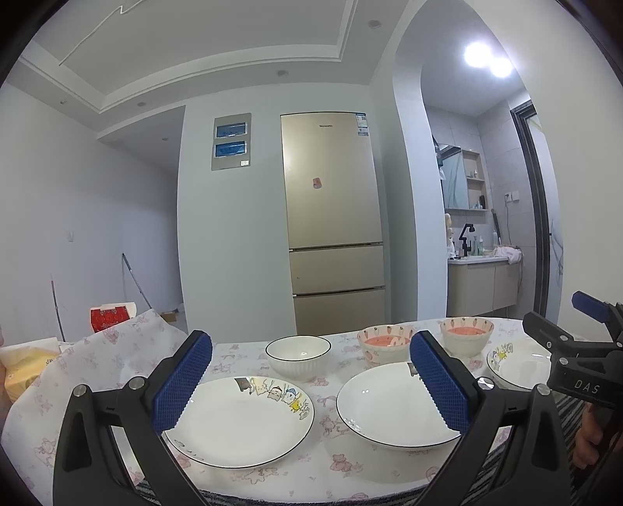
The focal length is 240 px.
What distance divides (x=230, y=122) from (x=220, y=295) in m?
1.463

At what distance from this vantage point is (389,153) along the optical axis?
1648mm

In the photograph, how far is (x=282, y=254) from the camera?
1.818 meters

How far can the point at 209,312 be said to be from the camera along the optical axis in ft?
5.962

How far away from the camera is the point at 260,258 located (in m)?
1.812

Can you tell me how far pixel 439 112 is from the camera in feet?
5.878

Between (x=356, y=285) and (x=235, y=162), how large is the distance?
1.334 m

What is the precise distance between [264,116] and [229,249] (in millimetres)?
1163

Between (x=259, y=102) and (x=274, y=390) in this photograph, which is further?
(x=259, y=102)

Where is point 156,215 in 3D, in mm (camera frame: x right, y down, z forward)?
(-2374, -731, 3080)

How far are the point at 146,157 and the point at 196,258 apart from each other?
218.1 centimetres

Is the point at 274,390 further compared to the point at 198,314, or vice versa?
the point at 198,314

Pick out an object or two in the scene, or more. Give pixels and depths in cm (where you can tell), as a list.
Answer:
- gold fridge [330,217]: 129.4 cm
- yellow pack [23,369]
- cloth-covered hump [108,350]
- plain white ribbed bowl [298,355]
- floral-clothed table [343,462]: 19.4 cm
- red box [111,317]: 41.0 cm

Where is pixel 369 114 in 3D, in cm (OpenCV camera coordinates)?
(51.2, -130.4, 177.8)

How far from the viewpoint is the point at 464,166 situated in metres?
1.798

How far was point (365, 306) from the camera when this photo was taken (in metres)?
1.329

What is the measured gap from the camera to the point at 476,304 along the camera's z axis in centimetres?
145.2

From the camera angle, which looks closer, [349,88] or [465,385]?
[465,385]
